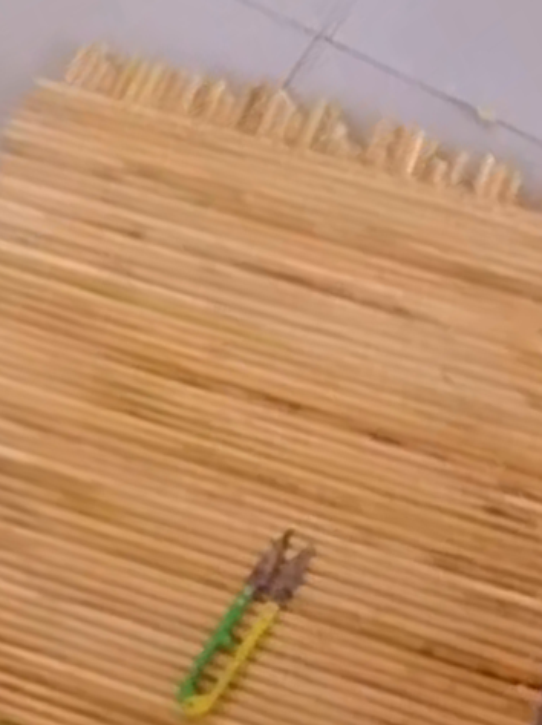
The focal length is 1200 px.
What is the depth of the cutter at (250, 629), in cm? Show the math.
Edge pixels: (305, 543), (184, 713)
Physical size across the view: about 12.3 cm
Size in the image = sqrt((305 - 184)^2 + (713 - 543)^2) = 209 px
Distance from the camera = focal length * physical size / size in the image = 1200 * 12.3 / 209 = 70.6 cm
